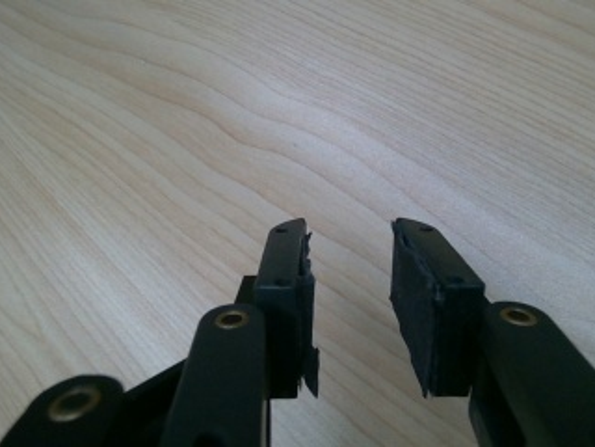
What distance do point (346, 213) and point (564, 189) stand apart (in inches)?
3.03

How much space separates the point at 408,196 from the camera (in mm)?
147

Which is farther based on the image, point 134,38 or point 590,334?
point 134,38

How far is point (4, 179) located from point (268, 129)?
0.123 m

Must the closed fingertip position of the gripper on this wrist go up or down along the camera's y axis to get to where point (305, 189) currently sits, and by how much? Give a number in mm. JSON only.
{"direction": "up", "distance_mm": 20}

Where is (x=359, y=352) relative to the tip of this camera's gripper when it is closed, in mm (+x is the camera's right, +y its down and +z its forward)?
(7, 36, 20)

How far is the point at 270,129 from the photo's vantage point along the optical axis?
0.168 metres

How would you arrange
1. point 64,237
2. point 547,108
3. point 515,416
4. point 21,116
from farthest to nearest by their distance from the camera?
point 21,116 → point 64,237 → point 547,108 → point 515,416

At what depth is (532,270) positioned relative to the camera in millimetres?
130

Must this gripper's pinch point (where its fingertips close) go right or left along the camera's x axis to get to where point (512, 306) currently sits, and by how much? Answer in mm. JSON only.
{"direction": "right", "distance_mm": 23}

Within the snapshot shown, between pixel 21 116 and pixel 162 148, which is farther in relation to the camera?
pixel 21 116

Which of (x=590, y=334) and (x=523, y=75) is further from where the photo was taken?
(x=523, y=75)

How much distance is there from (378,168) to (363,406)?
8.4 cm

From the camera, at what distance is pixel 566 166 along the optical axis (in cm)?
14.0

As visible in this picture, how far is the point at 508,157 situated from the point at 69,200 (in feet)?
0.583

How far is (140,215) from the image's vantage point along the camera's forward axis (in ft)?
0.544

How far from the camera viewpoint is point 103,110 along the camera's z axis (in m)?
0.189

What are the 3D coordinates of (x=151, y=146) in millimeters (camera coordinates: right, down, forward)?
(-63, -33, 177)

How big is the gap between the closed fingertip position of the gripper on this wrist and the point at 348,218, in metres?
0.038

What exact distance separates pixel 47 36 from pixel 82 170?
0.091 m

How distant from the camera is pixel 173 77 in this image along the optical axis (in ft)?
0.618

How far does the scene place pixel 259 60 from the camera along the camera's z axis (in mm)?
182

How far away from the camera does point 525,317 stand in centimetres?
6.6

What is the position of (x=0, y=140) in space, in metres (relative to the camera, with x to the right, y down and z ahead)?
(-0.139, -0.039, 0.196)

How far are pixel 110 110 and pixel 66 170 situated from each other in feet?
0.109

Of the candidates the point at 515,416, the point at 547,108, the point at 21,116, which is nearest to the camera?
the point at 515,416

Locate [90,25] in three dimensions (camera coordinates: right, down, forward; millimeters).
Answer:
(-107, -102, 212)
